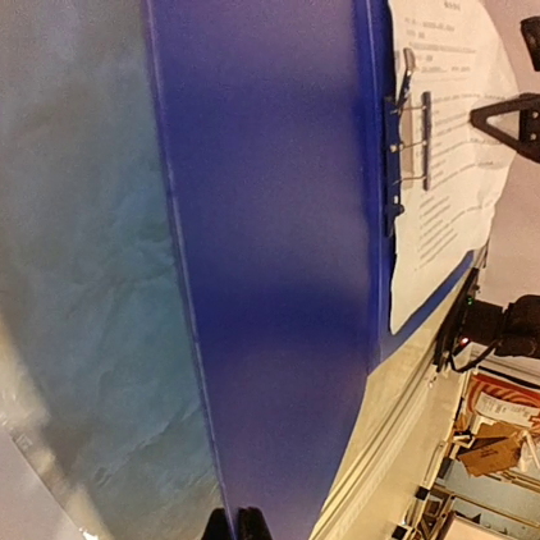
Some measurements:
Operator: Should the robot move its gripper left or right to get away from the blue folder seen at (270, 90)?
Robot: left
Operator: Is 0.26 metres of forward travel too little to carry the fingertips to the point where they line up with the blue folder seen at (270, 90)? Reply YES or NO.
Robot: NO
